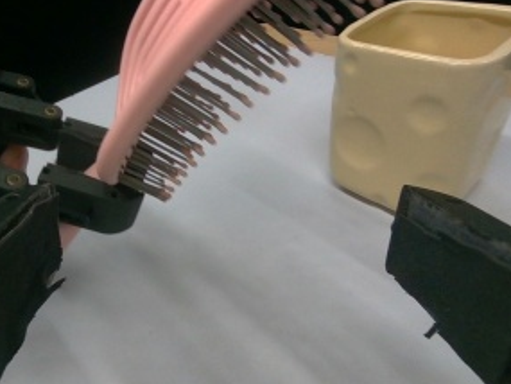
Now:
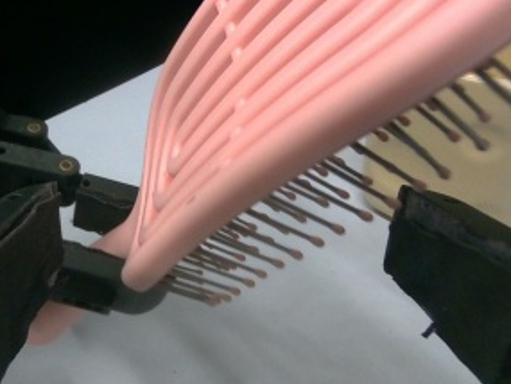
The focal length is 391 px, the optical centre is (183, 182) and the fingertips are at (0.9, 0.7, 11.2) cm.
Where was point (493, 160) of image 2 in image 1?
[437, 133]
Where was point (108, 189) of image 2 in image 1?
[87, 130]
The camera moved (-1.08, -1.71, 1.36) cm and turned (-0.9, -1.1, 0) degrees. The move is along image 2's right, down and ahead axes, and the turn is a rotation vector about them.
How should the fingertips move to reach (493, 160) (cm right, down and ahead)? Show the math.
Match in image 1: (437, 133)
Lens distortion: small
Without the rotation = (437, 133) rotated by (0.9, 1.1, 0) degrees = (448, 126)
Parallax in x = 448 - 493 = -45 px
Pixels from centre = 448 - 183 = 265 px
Depth = (focal length × move right - pixels from centre × move ahead) / parallax = (391 × (-1.08) - 265 × 1.36) / (-45) = (-422.28 - 360.4) / (-45) = -782.68 / (-45) = 17.4 cm
Right of the camera ≈ 14.0 cm
Down from the camera ≈ -1.0 cm
Offset = (right, down, depth) - fingertips = (14.0, -1.0, 17.4) - (0.9, 0.7, 11.2) = (13.1, -1.7, 6.2) cm
If I closed now, would that point be between the fingertips? no
